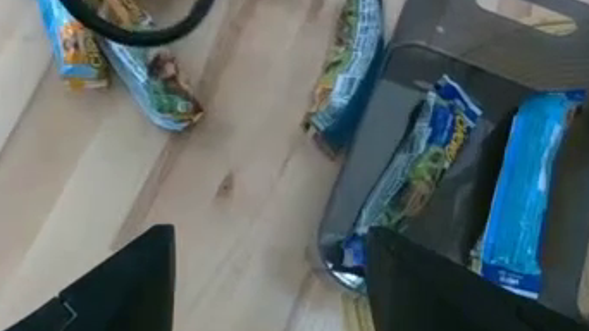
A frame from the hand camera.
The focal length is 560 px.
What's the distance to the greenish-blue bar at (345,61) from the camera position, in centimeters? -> Its depth is about 37cm.
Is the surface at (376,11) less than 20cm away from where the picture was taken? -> no
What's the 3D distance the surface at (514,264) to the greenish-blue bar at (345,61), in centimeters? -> Roughly 16cm.
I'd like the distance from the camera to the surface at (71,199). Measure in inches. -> Its depth is about 13in.
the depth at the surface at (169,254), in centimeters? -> Looks like 10cm.
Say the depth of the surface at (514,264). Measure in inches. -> Estimated at 13in.
